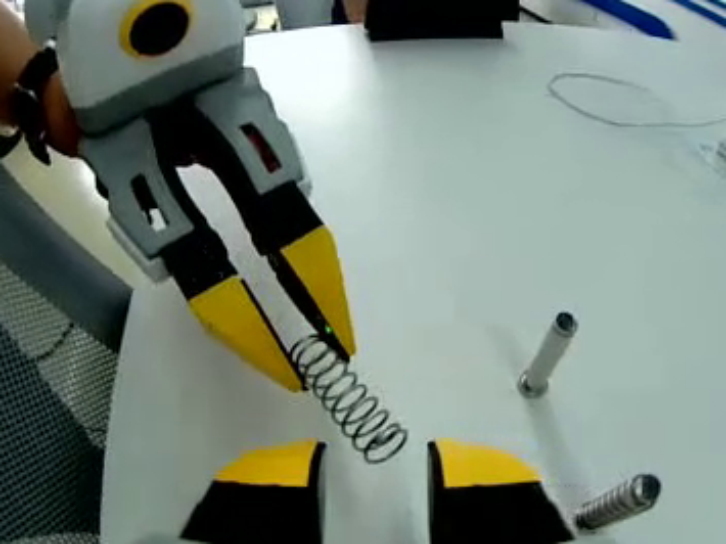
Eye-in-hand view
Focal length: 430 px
The camera is separated from the spot at (360, 461) by 19 cm.
The straight-line distance between the spot at (675, 516) and the spot at (702, 136) is 48 cm.
The spot at (698, 354) has a depth from the camera of 21 cm.
In the real scene, the spot at (473, 91) and the spot at (285, 356) are separated by 43 cm, point to point.
Out of the spot at (675, 516) and the spot at (473, 91), closest to the camera is the spot at (675, 516).
